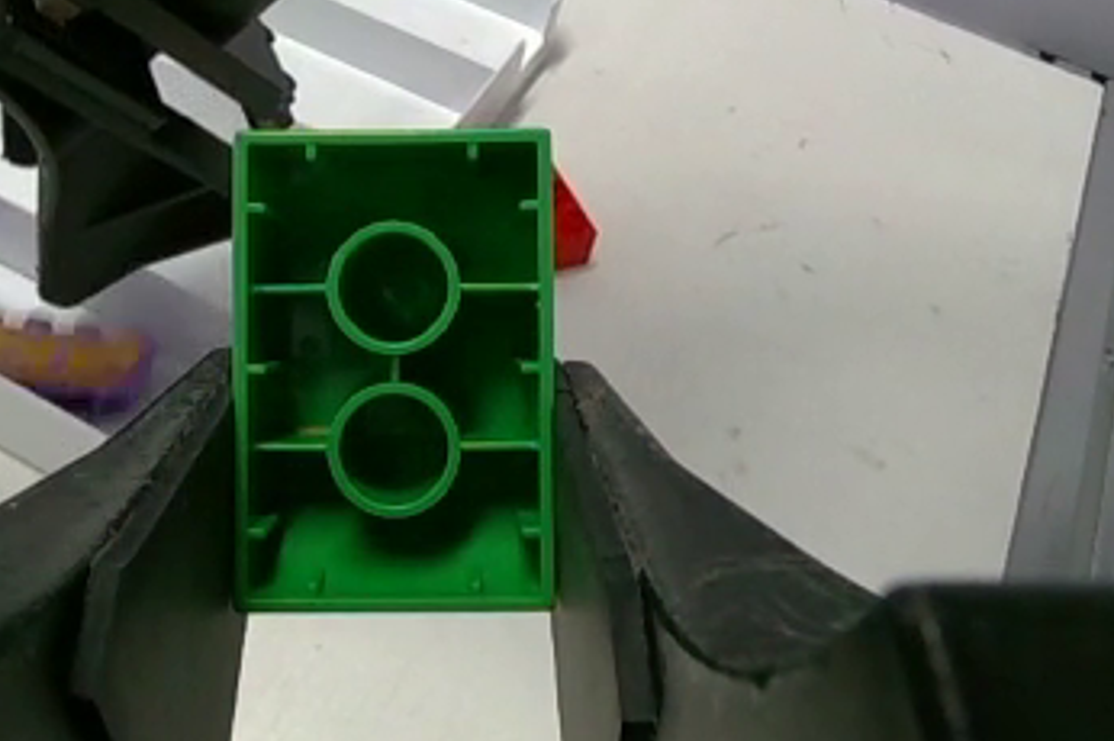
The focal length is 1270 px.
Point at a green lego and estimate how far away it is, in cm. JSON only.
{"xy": [391, 249], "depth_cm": 13.2}
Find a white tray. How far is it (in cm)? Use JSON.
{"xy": [420, 30], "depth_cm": 61.3}
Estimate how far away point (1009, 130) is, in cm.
63.1
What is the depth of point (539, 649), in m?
0.41
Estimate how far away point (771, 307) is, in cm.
52.4
